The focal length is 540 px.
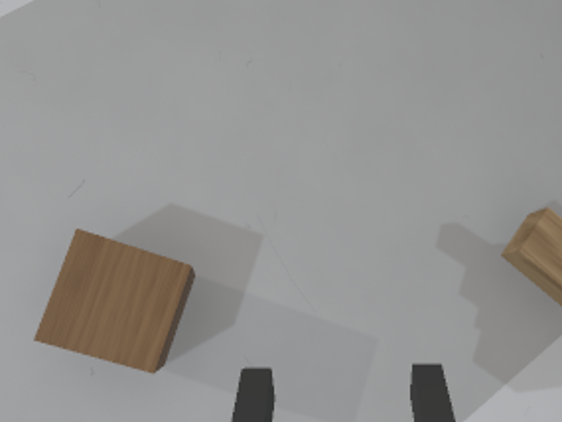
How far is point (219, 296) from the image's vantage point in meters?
0.296

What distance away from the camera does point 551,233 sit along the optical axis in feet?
0.995

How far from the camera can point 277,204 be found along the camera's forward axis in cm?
31.1

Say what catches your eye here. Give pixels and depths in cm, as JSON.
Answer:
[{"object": "cube", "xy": [117, 302], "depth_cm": 24.2}, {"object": "block", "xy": [561, 263], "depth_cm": 30.0}]

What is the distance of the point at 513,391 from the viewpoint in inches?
11.94

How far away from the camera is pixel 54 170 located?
0.301 metres

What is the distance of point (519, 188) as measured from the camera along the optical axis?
330 mm
